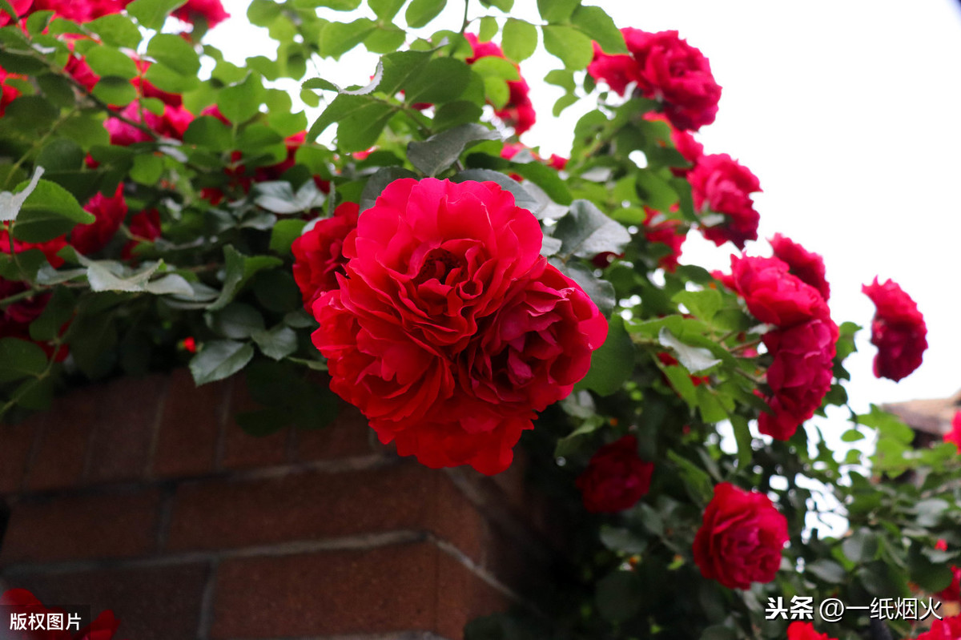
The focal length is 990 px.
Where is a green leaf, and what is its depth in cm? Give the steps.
Position in the image: (446, 147)
Edge pixels: (410, 163), (489, 129)
Size in pixels = √((489 - 410)² + (163 - 129)²) = 86 px
Actual size ≈ 4.0 cm
Depth = focal length × actual size / size in pixels = 990 × 4.0 / 86 = 46.0 cm
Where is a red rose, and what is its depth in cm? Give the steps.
Position in the image: (453, 323)
Edge pixels: (404, 179), (500, 470)
Size in pixels = √((500 - 404)² + (470 - 179)²) = 306 px
Actual size ≈ 11.8 cm
Depth = focal length × actual size / size in pixels = 990 × 11.8 / 306 = 38.2 cm
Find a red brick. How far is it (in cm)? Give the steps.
Position in the image: (321, 509)
Edge pixels: (174, 515), (471, 506)
Size in pixels = √((471 - 174)² + (515 - 506)²) = 297 px
Actual size ≈ 17.4 cm
Depth = focal length × actual size / size in pixels = 990 × 17.4 / 297 = 58.0 cm
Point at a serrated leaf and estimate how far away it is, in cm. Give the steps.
Position in the image: (590, 231)
Edge pixels: (557, 224), (629, 240)
Size in pixels = √((629 - 557)² + (240 - 224)²) = 74 px
Actual size ≈ 3.6 cm
Depth = focal length × actual size / size in pixels = 990 × 3.6 / 74 = 48.2 cm
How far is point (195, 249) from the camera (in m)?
0.567
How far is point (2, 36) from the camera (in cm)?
50.9
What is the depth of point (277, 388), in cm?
53.7
